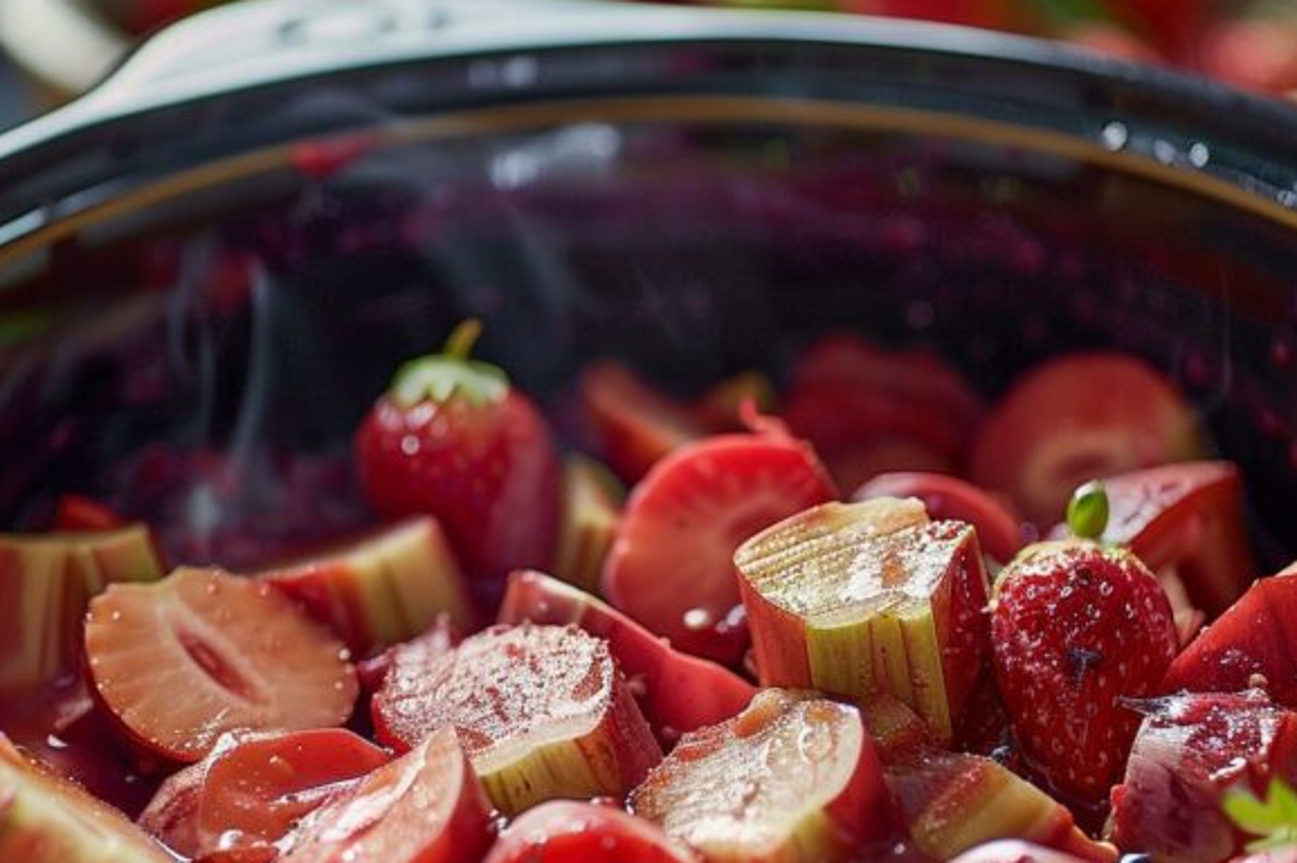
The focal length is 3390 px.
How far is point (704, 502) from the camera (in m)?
0.46
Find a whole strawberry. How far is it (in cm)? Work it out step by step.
Location: (1080, 657)
Endpoints: (1073, 509), (1077, 798)
Span in pixels = sqrt((1077 - 1073)**2 + (798 - 509)**2) = 289 px
Real span ~ 3.5 cm
Depth = focal length * real span / span in pixels = 3390 * 3.5 / 289 = 41.1 cm
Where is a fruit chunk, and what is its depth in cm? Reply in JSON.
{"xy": [46, 834], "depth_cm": 37.4}
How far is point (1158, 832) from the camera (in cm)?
39.8
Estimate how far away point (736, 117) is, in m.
0.49
